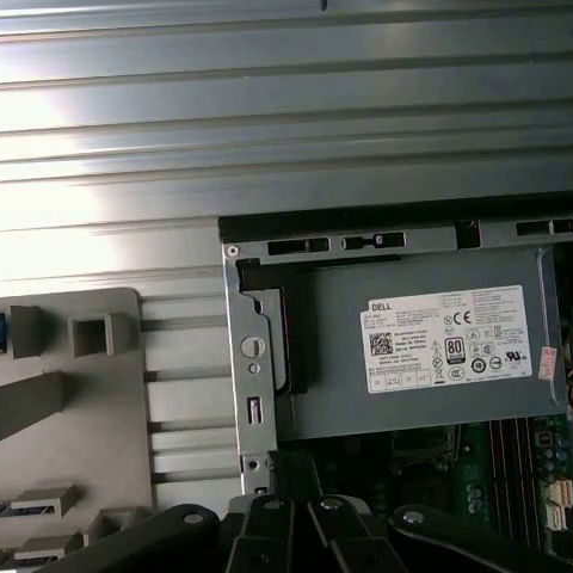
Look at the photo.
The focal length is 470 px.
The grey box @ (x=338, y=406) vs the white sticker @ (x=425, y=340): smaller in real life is the white sticker.
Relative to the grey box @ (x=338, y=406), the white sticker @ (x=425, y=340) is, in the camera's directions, 4.1cm right, 3.0cm up and 0.2cm forward.
